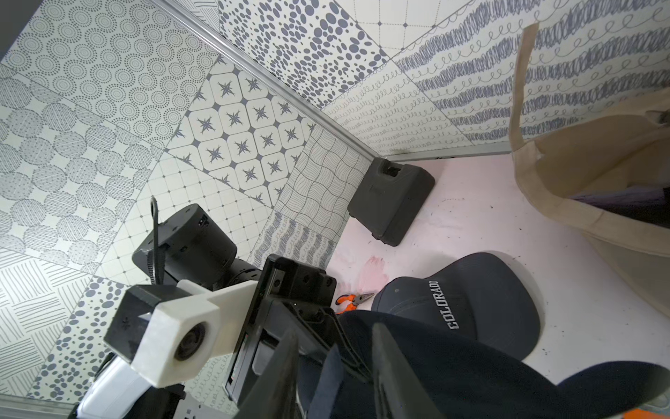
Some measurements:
What's the z-distance of the spot at pixel x=411, y=364 from the camera? Use m. A rough figure will do. Number only. -> 0.14
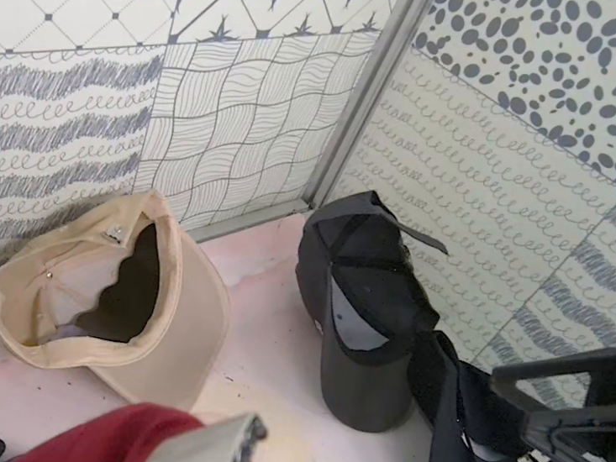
What's the z-distance of the spot at pixel x=562, y=220 from the camera? Use m. A rough figure will do. Number only. -> 0.80
